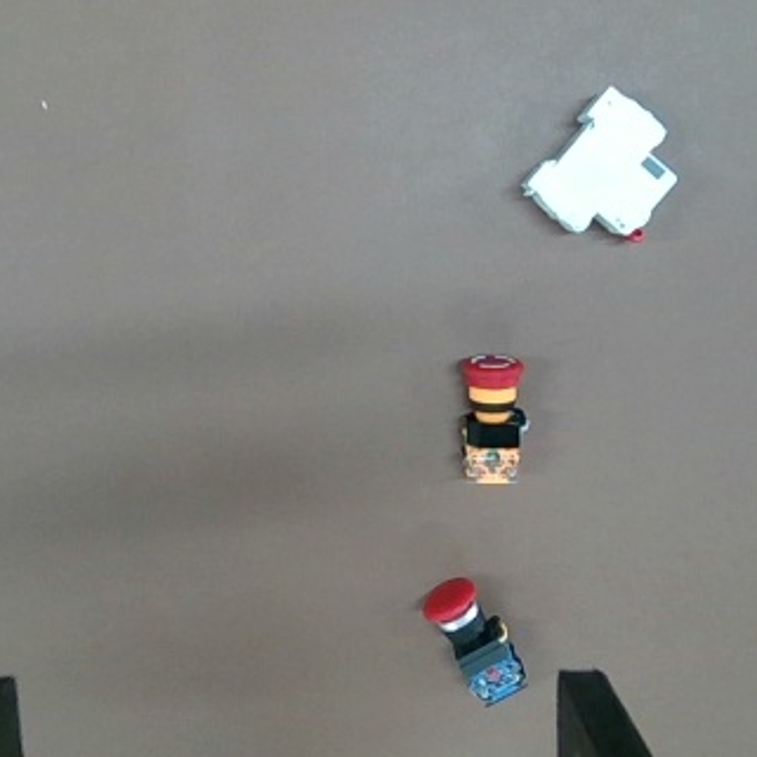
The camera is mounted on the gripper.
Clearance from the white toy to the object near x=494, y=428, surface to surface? About 0.084 m.
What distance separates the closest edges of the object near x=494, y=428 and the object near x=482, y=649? About 0.069 m.
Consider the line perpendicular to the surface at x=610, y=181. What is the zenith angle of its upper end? About 2°.
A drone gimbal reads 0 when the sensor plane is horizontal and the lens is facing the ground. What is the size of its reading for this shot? About 11°.
